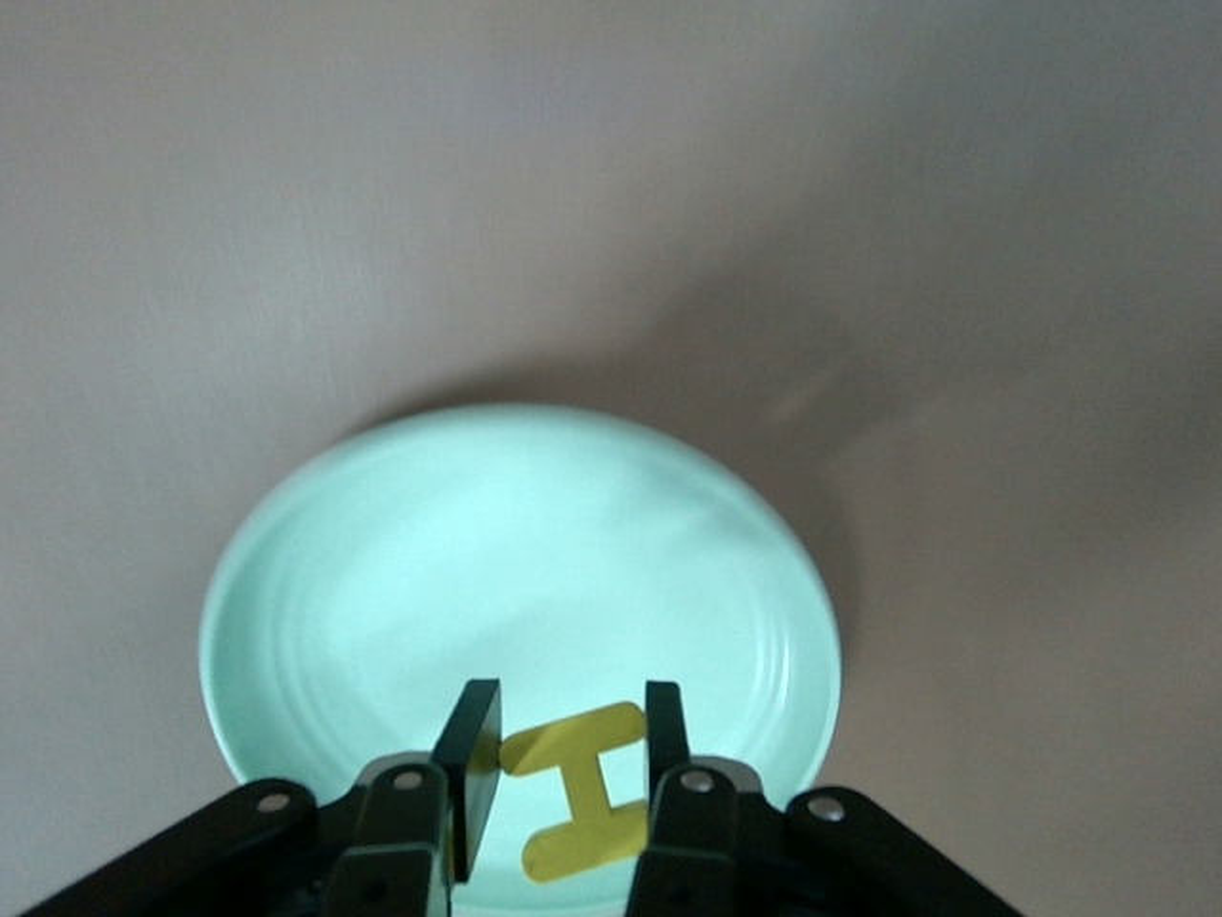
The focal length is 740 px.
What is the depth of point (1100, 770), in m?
0.288
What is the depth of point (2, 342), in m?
0.212
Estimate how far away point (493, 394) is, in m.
0.223
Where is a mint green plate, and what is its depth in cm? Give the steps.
Position in the image: (558, 553)
Edges: (207, 602), (827, 605)
Size in the image = √((827 − 207)² + (605 − 602)²) = 620 px
Actual size ≈ 18.2 cm
Distance from the camera = focal length × actual size ÷ size in the image = 740 × 18.2 ÷ 620 = 21.7 cm
